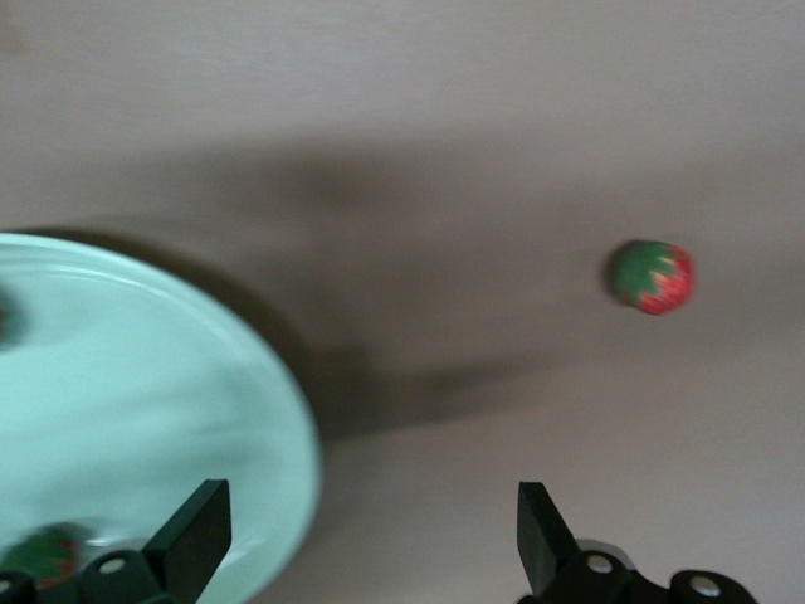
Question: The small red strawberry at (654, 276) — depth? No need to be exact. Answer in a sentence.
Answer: In this image, the depth of the small red strawberry at (654, 276) is roughly 0.21 m.

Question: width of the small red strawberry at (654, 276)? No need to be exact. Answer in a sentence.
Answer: The true width of the small red strawberry at (654, 276) is 0.04 m.

